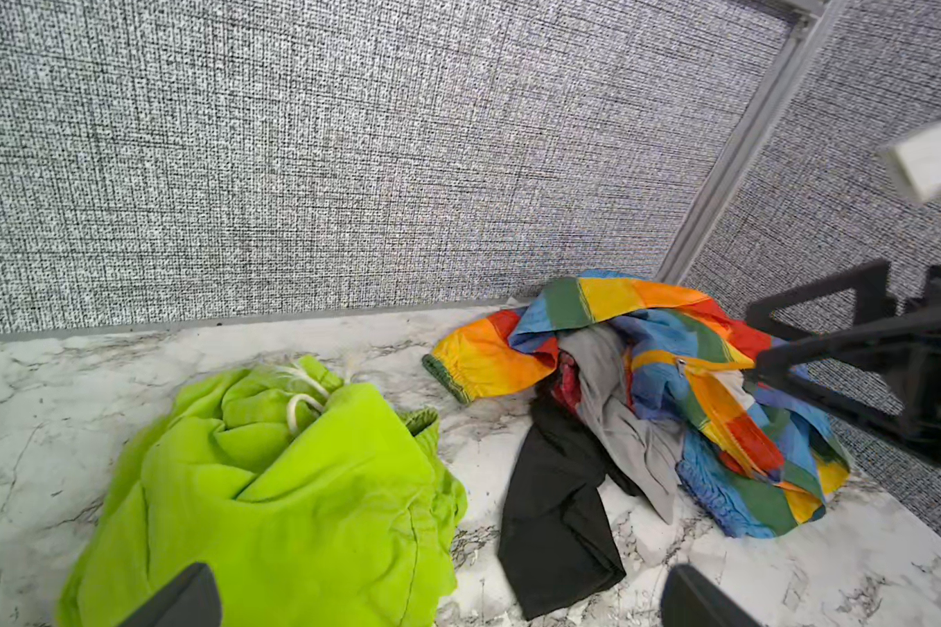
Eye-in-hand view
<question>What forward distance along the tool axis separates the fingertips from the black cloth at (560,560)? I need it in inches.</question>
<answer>8.5</answer>
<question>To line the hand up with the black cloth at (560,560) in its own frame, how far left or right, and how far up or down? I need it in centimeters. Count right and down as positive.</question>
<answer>11.2, 27.0</answer>
